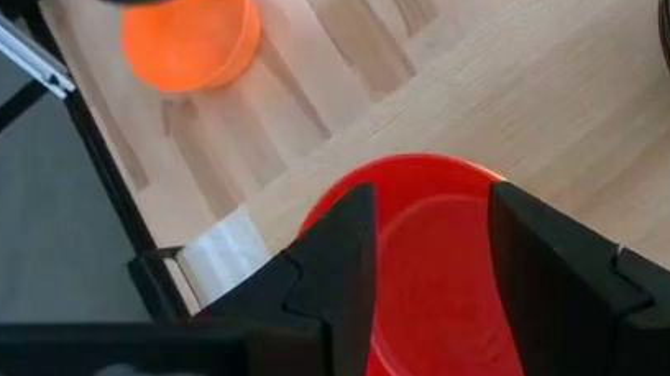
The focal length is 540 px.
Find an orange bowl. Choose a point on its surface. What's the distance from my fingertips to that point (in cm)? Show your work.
Where the fingertips would meet: pixel (442, 212), depth ≈ 10.9 cm
Orange bowl: pixel (192, 33), depth ≈ 47.1 cm
Ahead = object depth - fingertip depth = 47.1 - 10.9 = 36.2 cm
Right of the fingertips ≈ -18.5 cm
Down from the fingertips ≈ -9.6 cm
Total distance = √(ahead² + right² + down²) = √(36.2² + (-18.5)² + (-9.6)²) = 41.8 cm
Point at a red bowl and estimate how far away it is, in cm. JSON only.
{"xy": [445, 375], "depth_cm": 22.6}
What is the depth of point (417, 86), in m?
0.27
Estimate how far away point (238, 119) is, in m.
0.46
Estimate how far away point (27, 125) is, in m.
1.65
